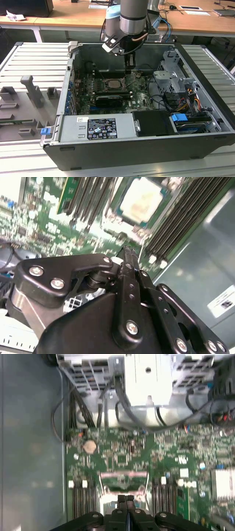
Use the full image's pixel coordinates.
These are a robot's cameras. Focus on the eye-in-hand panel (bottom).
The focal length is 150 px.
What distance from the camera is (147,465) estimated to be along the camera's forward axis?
22.7cm

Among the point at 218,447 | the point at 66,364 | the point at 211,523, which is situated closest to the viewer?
the point at 66,364

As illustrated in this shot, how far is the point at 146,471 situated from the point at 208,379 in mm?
162

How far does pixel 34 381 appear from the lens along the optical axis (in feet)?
0.510

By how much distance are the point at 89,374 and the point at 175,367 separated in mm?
108

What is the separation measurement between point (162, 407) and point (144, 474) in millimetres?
113

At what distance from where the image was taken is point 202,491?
8.76 inches

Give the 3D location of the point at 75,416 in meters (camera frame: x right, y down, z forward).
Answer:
(-0.070, -0.047, 0.250)

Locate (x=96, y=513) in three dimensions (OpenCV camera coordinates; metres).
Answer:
(-0.014, 0.050, 0.106)

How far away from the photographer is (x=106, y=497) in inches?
8.81

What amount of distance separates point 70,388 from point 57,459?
0.363 ft

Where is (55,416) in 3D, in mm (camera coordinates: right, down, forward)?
(-86, -39, 205)

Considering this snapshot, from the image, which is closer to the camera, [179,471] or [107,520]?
[107,520]

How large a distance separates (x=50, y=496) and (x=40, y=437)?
0.076 meters

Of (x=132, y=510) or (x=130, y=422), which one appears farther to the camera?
(x=130, y=422)

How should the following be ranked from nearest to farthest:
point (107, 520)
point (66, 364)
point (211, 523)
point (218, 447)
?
1. point (107, 520)
2. point (66, 364)
3. point (211, 523)
4. point (218, 447)

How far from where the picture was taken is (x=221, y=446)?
0.737ft

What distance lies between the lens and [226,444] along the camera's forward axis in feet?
0.737

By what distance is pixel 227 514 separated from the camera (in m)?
0.220

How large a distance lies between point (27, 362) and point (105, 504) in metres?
0.205

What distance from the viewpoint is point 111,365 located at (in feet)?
0.559

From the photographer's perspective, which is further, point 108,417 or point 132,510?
point 108,417

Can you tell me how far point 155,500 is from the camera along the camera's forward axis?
0.222 m
